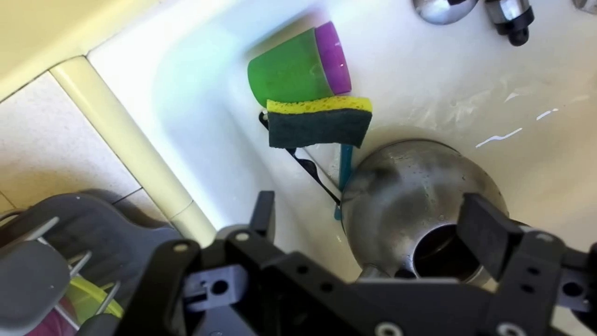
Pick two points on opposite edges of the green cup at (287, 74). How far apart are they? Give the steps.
Physical span ≈ 6.2 cm
Edges: (279, 45), (295, 102)
Span in pixels = √((295 - 279)² + (102 - 45)²) = 59 px
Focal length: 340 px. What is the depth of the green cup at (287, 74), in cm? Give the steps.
Distance = focal length × physical span / span in pixels = 340 × 6.2 / 59 = 35.7 cm
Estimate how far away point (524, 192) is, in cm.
46.1
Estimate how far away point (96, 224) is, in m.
0.26
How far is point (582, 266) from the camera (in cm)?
11.0
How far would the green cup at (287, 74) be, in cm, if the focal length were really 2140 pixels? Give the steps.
Distance = focal length × physical span / span in pixels = 2140 × 6.2 / 59 = 224.9 cm
